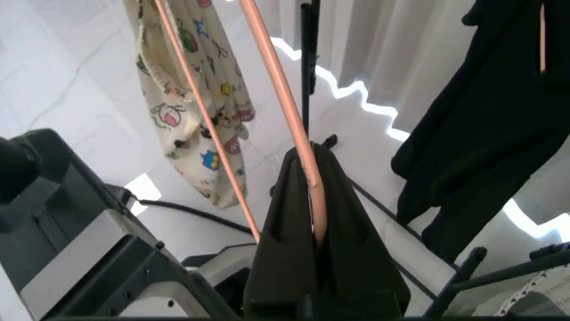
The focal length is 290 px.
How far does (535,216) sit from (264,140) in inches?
43.90

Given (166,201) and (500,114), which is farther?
(166,201)

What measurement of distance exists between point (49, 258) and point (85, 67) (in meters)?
1.681

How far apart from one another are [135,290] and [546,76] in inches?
21.25

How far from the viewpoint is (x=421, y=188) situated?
619mm

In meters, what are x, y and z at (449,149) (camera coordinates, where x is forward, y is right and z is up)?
(0.496, 0.291, 0.019)

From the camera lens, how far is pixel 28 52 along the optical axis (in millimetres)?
1771

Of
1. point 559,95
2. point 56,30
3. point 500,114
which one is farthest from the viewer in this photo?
point 56,30

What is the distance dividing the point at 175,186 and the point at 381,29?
1.088 metres

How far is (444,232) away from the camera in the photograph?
422 millimetres

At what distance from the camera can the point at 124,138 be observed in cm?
140.1

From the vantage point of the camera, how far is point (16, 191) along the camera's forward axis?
0.387 metres

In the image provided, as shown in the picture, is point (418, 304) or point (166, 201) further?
point (166, 201)

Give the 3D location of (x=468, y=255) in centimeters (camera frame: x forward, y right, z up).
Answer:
(103.1, 68.0, -34.7)

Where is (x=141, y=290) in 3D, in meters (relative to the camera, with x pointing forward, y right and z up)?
(0.350, -0.175, -0.160)

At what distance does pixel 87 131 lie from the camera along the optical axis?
144.7 centimetres

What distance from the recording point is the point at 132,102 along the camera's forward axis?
1492 millimetres

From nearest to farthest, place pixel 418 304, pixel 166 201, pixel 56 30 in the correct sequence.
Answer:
1. pixel 418 304
2. pixel 166 201
3. pixel 56 30

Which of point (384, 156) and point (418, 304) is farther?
point (384, 156)

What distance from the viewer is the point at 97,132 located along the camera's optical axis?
143.7cm

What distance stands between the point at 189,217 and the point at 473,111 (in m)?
1.067

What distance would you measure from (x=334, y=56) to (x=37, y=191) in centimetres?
124.5

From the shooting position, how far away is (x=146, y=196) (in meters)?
1.253
